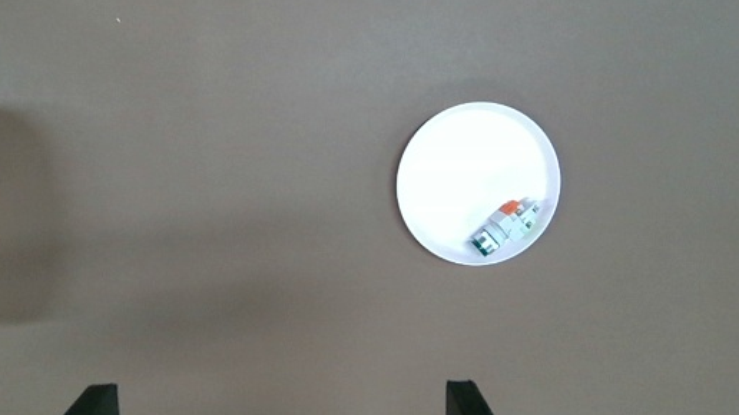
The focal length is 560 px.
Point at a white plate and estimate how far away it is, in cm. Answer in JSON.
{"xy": [480, 156], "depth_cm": 62.8}
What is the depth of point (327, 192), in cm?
64.0
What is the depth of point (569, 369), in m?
0.664
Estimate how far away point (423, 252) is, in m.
0.647
